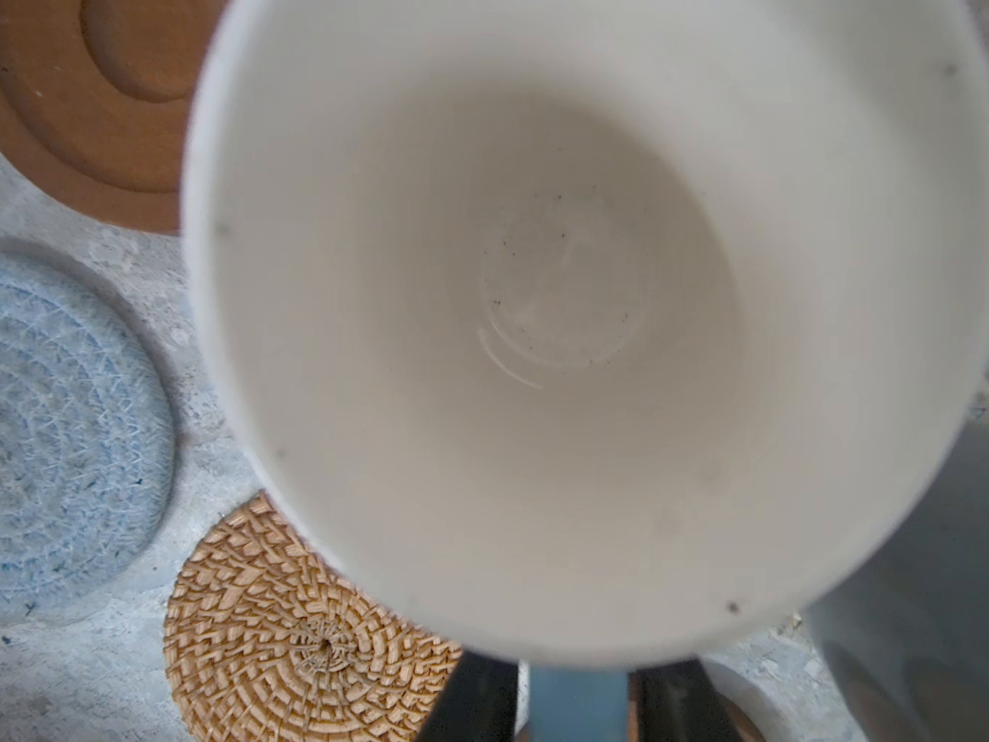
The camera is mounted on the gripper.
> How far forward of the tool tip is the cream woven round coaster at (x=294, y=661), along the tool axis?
4.0 cm
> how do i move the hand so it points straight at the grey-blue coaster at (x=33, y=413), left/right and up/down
left 16.4 cm, up 0.1 cm
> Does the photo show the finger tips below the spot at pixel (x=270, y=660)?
no
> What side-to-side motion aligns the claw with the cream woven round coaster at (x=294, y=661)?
left 8.9 cm
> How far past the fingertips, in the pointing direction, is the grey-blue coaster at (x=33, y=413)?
6.6 cm
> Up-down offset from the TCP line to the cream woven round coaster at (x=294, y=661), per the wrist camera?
down 7.6 cm
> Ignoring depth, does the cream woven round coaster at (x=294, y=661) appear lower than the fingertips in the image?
yes
